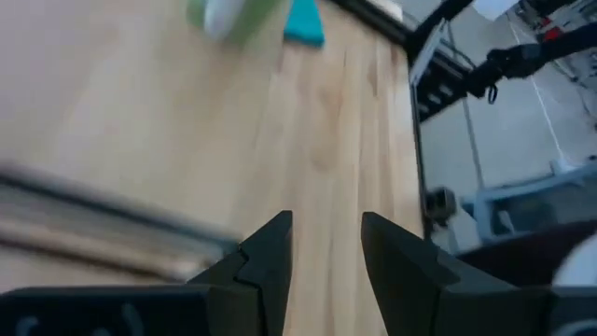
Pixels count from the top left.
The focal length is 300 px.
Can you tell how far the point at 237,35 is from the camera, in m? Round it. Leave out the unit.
0.28
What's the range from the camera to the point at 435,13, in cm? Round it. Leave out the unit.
75
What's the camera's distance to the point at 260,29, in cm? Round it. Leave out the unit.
31
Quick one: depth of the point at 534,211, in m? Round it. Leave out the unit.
1.35
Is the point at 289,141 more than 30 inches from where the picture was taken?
No
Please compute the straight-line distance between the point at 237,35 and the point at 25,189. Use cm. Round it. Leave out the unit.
20
